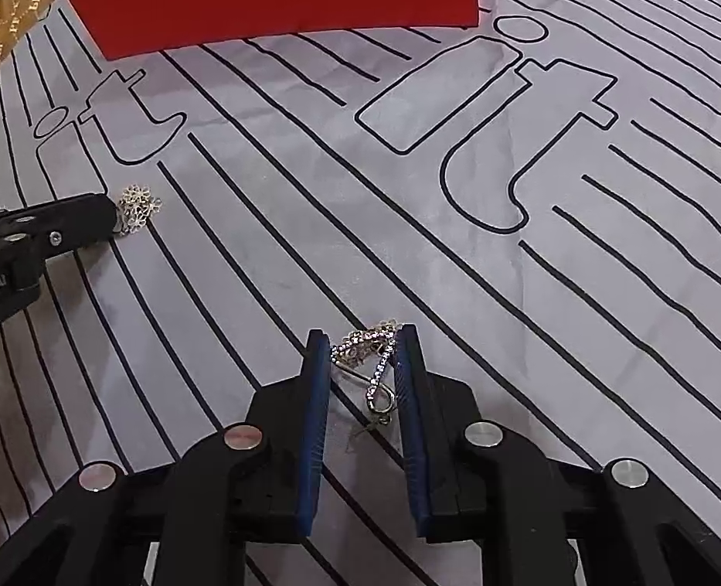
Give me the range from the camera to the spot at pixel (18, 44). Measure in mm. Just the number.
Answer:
297
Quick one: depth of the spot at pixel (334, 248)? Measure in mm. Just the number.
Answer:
162
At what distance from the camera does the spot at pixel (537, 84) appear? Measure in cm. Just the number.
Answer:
17.3
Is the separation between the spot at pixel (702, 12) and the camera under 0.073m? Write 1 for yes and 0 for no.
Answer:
0
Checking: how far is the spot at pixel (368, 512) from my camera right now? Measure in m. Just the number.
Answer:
0.126
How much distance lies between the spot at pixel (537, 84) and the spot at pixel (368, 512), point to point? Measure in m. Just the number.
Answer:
0.169
